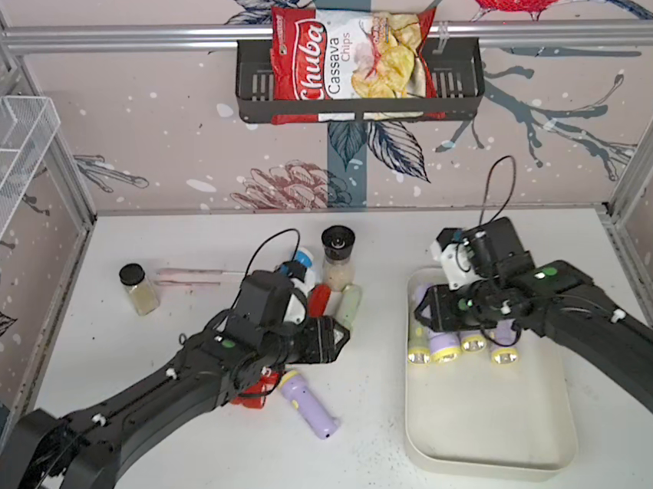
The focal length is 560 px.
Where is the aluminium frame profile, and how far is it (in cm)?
(12, 30), 94.1 cm
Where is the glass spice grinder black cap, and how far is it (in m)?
(338, 241), 1.024 m
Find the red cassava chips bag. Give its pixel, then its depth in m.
(317, 54), 0.886 m
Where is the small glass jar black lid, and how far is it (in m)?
(144, 296), 1.025 m
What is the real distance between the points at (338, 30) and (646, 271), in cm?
82.2
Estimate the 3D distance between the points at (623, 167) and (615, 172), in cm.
2.0
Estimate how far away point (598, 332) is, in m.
0.55
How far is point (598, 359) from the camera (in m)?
0.64
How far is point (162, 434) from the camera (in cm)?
53.8
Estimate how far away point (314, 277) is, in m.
1.12
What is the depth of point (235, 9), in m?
0.94
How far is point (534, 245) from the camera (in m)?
1.07
